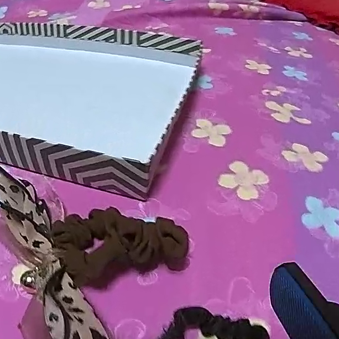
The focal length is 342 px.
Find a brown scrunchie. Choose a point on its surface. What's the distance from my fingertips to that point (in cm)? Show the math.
Where the fingertips would meet: at (124, 263), depth ≈ 12.9 cm
Brown scrunchie: at (123, 238), depth ≈ 18.3 cm
Ahead = object depth − fingertip depth = 18.3 − 12.9 = 5.4 cm
Right of the fingertips ≈ 0.0 cm
Down from the fingertips ≈ 0.1 cm
Total distance = √(ahead² + right² + down²) = √(5.4² + 0.0² + 0.1²) = 5.4 cm
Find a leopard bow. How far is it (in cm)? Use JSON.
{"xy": [57, 274], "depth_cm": 17.1}
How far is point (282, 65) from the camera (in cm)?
41.9
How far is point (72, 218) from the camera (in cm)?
21.1
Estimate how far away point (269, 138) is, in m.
0.298
